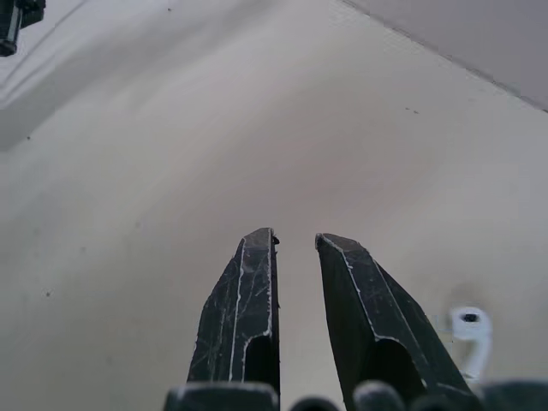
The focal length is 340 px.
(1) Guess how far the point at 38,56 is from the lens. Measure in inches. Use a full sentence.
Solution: Along the camera's viewing axis, the point at 38,56 is 14.2 in out.
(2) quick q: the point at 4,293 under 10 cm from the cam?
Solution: no
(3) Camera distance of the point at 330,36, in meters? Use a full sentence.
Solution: From where the picture was taken, the point at 330,36 is about 0.237 m away.
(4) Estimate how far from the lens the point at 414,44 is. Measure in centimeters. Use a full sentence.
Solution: From the lens, the point at 414,44 is about 21.3 cm away.
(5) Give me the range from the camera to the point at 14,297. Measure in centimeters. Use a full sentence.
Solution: The point at 14,297 sits 23.9 cm from the camera.
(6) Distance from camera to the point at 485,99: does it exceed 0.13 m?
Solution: yes
